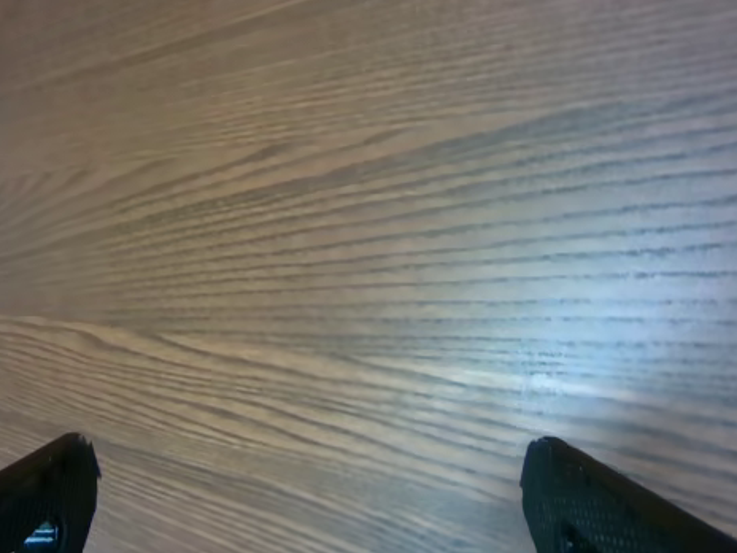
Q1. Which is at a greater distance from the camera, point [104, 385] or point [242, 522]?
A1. point [104, 385]

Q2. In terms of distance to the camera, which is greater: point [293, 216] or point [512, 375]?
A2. point [293, 216]

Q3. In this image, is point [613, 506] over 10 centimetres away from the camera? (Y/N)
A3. N.

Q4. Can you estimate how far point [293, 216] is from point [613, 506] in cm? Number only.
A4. 24.1

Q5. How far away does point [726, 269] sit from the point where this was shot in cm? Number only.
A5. 20.8

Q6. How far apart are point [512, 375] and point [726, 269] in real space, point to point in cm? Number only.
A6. 8.8

